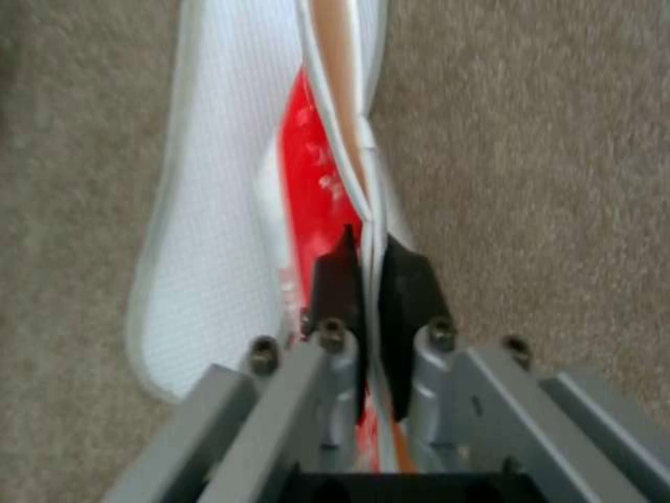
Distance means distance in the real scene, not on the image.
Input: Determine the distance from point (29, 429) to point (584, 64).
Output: 15.2 inches
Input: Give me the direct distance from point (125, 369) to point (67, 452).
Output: 2.2 inches
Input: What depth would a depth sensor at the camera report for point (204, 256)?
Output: 8.4 inches
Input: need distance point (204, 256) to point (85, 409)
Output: 4.3 inches
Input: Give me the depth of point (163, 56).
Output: 8.8 inches
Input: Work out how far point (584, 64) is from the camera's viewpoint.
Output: 7.7 inches
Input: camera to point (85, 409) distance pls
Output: 8.6 inches
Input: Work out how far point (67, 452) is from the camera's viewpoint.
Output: 8.6 inches
